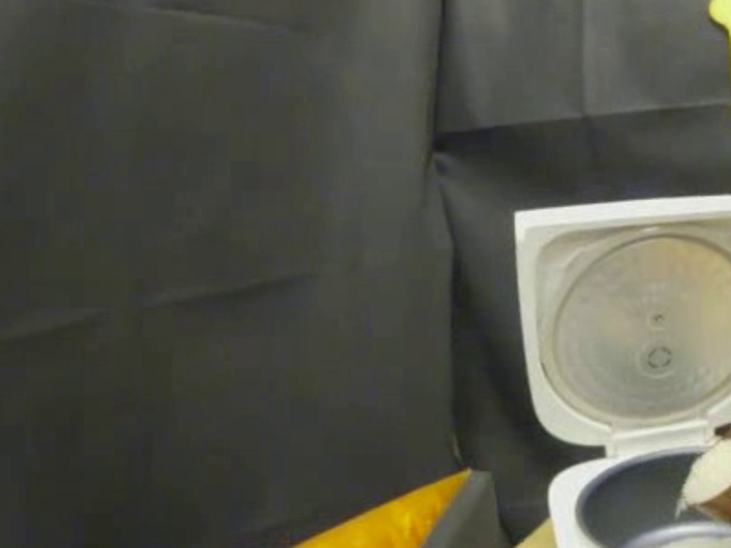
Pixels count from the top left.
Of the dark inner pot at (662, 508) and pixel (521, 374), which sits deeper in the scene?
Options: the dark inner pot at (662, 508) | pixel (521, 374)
pixel (521, 374)

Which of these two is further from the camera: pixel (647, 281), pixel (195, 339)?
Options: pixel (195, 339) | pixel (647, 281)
pixel (195, 339)

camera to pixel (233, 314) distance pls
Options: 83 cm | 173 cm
83 cm

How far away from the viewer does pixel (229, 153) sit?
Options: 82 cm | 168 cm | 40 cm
82 cm

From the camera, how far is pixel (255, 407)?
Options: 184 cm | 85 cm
85 cm

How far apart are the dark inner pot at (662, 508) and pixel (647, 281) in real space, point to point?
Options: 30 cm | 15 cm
30 cm

